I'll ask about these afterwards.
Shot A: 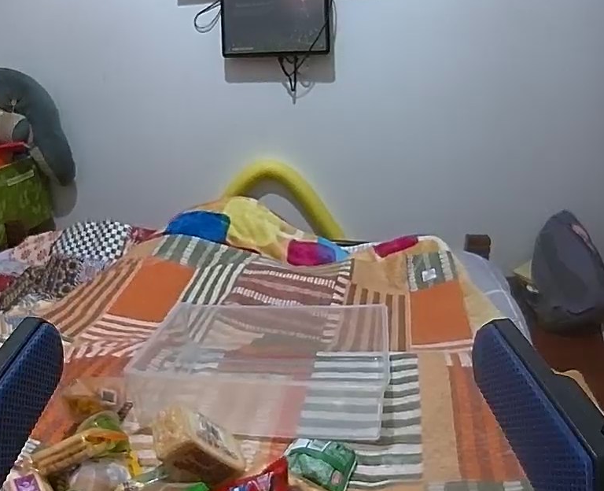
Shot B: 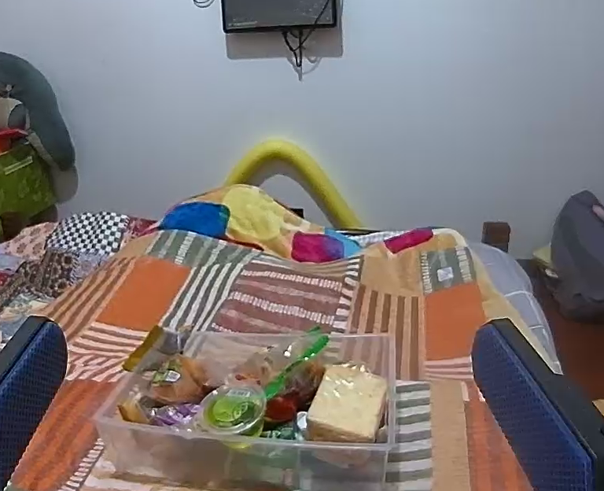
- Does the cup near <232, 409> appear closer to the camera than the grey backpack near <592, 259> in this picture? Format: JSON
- {"answer": true}
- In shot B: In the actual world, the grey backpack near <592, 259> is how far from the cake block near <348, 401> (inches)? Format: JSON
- {"answer_in": 57.3}
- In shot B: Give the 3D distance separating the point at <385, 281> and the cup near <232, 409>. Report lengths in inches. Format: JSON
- {"answer_in": 20.1}
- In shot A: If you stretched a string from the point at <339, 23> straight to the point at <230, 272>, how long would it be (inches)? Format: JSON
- {"answer_in": 44.9}
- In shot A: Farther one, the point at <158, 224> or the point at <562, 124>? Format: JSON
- {"answer": "point at <158, 224>"}
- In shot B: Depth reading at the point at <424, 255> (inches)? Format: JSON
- {"answer_in": 34.3}
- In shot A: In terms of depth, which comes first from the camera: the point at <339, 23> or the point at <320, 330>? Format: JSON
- {"answer": "point at <320, 330>"}
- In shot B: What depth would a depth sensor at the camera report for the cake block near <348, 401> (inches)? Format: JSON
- {"answer_in": 14.9}
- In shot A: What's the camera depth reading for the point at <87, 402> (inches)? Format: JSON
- {"answer_in": 17.9}
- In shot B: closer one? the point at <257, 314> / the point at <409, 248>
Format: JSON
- {"answer": "point at <257, 314>"}
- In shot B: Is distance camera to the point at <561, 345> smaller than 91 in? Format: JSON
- {"answer": true}
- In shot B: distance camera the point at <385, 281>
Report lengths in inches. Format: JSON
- {"answer_in": 33.4}
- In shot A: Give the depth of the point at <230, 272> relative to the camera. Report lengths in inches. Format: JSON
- {"answer_in": 35.8}
